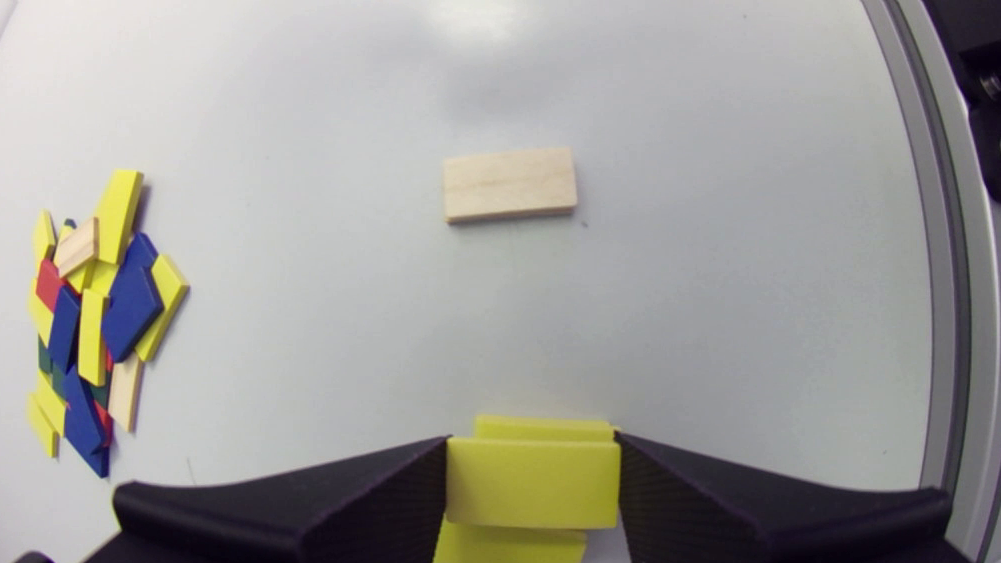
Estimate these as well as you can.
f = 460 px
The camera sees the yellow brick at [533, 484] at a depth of 5.2 in.
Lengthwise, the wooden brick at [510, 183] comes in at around 1.6 in.
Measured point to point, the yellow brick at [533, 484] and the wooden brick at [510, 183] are 3.6 in apart.
